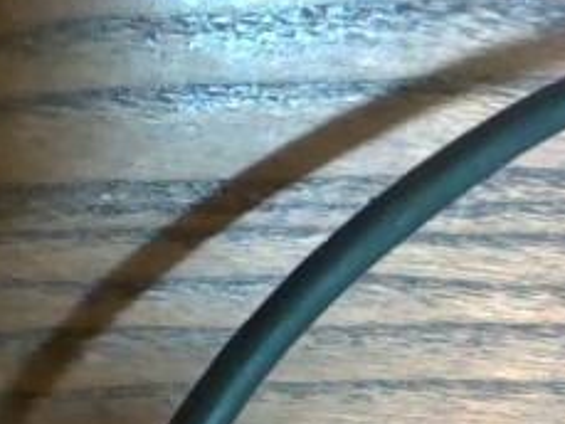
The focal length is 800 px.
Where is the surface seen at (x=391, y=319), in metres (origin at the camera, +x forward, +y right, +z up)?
(0.093, 0.011, -0.012)

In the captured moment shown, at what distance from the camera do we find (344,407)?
9.4 cm

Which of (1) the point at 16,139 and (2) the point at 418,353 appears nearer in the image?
(1) the point at 16,139

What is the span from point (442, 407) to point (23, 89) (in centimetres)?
6.0

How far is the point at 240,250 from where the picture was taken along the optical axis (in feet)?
0.278

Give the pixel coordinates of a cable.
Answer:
[415,193]

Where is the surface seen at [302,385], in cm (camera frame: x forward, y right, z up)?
(9.1, 0.2, -2.0)

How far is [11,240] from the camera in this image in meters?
0.077

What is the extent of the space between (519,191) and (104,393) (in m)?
0.049

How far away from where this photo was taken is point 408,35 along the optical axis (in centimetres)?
8.4

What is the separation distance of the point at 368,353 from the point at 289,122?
0.028 metres

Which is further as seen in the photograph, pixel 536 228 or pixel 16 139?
pixel 536 228

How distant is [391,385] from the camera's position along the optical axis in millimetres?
95

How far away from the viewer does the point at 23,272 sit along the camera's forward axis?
7.8 cm

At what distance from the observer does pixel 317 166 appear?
0.085m

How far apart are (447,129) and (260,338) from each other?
0.029 m

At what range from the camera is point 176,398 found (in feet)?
0.286

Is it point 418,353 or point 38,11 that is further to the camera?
point 418,353
